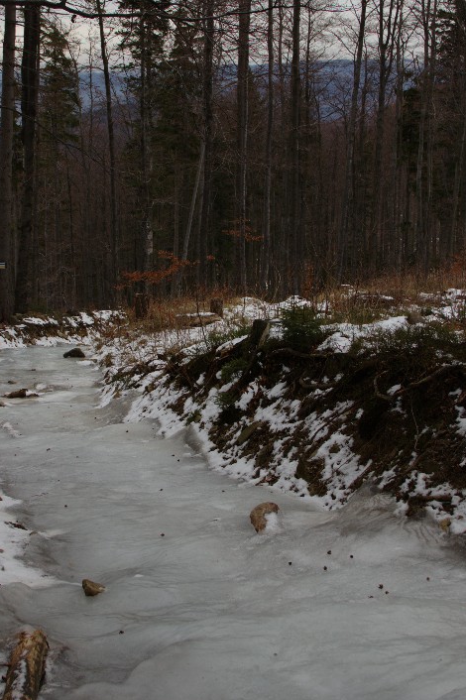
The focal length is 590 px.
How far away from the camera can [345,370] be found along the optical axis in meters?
5.53

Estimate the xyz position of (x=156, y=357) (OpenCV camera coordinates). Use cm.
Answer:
(-125, 11, 957)

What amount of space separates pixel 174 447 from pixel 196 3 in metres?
4.47

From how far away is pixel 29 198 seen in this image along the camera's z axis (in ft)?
56.9

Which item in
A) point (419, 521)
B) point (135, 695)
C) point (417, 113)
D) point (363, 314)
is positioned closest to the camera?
point (135, 695)

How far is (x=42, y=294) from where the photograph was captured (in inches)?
1394

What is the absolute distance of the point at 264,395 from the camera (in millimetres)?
6286

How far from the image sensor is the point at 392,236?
2726 centimetres

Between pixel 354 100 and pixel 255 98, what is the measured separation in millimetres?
6685

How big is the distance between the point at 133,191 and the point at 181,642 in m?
35.2

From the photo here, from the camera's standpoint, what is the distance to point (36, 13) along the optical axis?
14.2 metres

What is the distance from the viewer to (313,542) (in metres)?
4.08

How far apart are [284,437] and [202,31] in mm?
3531

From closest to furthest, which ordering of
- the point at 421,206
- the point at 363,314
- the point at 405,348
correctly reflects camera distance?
the point at 405,348
the point at 363,314
the point at 421,206

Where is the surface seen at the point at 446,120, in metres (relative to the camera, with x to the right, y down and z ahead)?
(11.01, -11.86, 30.20)

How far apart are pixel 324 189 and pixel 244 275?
27.3 m

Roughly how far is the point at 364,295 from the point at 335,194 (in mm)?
34865

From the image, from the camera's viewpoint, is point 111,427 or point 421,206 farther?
point 421,206

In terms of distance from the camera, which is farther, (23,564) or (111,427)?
(111,427)

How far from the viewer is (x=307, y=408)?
565cm

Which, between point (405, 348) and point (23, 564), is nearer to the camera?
point (23, 564)

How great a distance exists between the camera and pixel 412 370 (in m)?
4.78

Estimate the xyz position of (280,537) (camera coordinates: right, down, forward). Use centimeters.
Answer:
(32, 131, 423)
